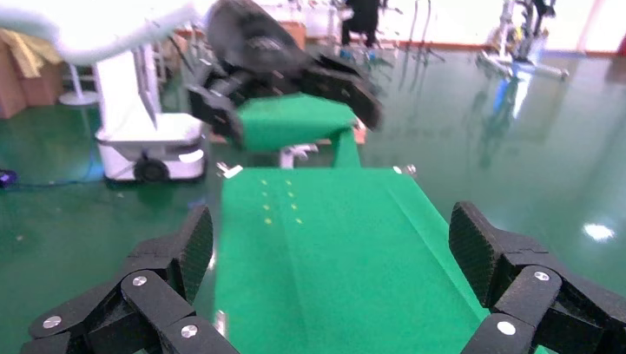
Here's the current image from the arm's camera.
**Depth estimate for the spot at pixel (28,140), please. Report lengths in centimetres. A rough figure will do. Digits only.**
224

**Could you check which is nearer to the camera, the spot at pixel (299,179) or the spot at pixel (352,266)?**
spot at pixel (352,266)

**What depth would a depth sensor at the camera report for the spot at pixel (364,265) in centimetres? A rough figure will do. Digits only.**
78

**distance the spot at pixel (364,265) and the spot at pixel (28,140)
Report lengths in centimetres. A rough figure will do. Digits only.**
237

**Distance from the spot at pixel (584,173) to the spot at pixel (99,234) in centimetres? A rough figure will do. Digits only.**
252

